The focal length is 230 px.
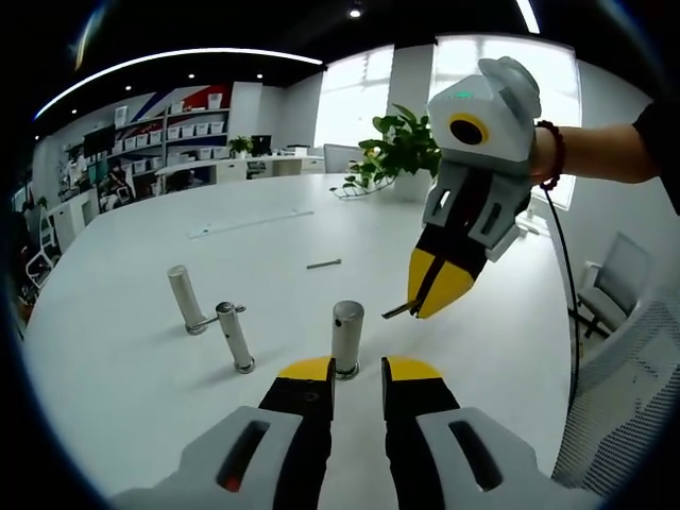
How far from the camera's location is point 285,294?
0.805ft

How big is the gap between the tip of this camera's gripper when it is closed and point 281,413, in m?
0.064

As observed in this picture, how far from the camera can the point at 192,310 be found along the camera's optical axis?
6.40 inches

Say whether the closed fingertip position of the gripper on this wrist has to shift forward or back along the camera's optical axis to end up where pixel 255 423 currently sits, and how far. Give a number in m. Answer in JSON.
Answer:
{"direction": "back", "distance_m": 0.065}

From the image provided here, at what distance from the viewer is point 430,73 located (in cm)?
195.3

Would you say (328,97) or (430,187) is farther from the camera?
(328,97)

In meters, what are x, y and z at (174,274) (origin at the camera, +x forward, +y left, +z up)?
(0.143, 0.148, -0.013)

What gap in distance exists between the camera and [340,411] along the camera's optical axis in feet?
0.437

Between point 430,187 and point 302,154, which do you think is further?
point 302,154

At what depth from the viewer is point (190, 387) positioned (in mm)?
120

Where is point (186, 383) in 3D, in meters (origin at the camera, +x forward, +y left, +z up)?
(0.122, 0.134, -0.099)

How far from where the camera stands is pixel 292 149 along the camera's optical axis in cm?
351.7

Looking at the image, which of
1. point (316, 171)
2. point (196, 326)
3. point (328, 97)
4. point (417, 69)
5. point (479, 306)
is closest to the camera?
point (196, 326)

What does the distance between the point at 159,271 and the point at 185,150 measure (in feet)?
16.814

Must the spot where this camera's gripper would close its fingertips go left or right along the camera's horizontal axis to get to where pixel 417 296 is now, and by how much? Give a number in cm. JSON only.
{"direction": "right", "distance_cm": 4.3}

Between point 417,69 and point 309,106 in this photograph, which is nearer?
point 417,69

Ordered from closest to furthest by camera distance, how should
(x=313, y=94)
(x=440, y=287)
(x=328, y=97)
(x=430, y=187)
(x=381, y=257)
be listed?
(x=440, y=287), (x=381, y=257), (x=430, y=187), (x=328, y=97), (x=313, y=94)

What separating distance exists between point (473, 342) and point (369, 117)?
3.591 meters

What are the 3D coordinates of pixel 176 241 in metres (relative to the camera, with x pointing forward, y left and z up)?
(0.327, 0.332, 0.032)

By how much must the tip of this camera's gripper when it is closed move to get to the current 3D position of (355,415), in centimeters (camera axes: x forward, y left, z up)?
(1.6, 0.2, -5.2)

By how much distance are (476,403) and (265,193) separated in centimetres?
74.7

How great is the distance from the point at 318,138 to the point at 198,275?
4.486 m

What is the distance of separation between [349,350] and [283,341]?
2.89 inches

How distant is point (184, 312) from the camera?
0.158 m

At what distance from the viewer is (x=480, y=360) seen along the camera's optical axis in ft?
0.592

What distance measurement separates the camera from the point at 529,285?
1.074 ft

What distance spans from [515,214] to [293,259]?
0.281m
